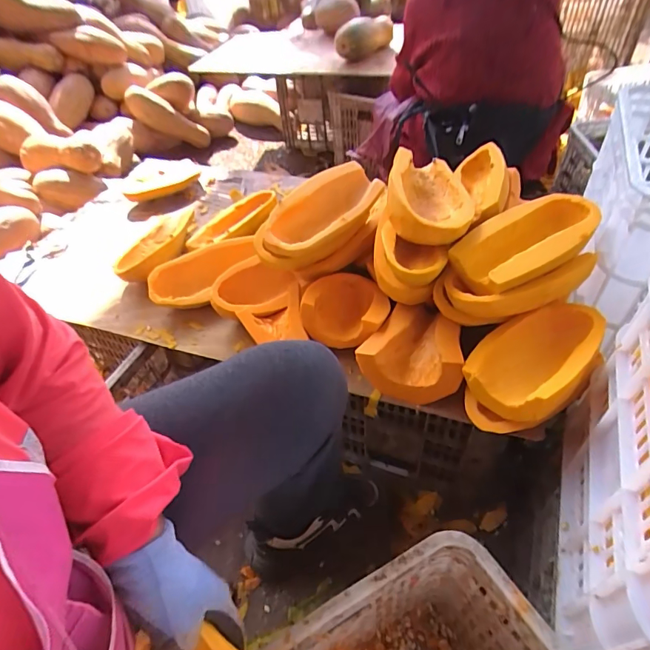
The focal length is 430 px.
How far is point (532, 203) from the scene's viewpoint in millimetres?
594

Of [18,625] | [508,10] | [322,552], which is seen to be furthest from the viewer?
[508,10]

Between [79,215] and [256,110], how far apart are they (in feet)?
3.070

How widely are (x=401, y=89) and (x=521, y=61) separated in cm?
37.6

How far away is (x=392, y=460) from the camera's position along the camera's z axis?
31.79 inches

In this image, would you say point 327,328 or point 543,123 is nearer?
point 327,328

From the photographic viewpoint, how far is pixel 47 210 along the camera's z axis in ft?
4.208

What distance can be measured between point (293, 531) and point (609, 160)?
2.399 feet

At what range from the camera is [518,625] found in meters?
0.444

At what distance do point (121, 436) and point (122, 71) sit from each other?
1584 mm

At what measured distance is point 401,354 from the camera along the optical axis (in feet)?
2.097

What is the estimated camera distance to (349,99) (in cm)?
143.2

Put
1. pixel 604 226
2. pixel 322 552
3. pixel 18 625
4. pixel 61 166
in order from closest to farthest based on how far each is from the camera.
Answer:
pixel 18 625, pixel 604 226, pixel 322 552, pixel 61 166

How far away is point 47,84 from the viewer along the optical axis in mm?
1587

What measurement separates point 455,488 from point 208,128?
1599mm

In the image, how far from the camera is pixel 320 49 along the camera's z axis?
1583 millimetres

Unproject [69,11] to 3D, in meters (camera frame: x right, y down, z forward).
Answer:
(-0.825, -1.014, 1.402)

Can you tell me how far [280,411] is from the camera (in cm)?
43.3

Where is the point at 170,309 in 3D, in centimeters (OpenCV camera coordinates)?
(-27.7, -2.7, 77.8)

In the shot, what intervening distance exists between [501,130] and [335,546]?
35.10 inches

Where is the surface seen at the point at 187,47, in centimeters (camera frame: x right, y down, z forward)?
(-57.5, -116.1, 181.6)

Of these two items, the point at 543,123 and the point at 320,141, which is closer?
the point at 543,123

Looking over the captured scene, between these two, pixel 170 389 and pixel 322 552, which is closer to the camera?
pixel 170 389
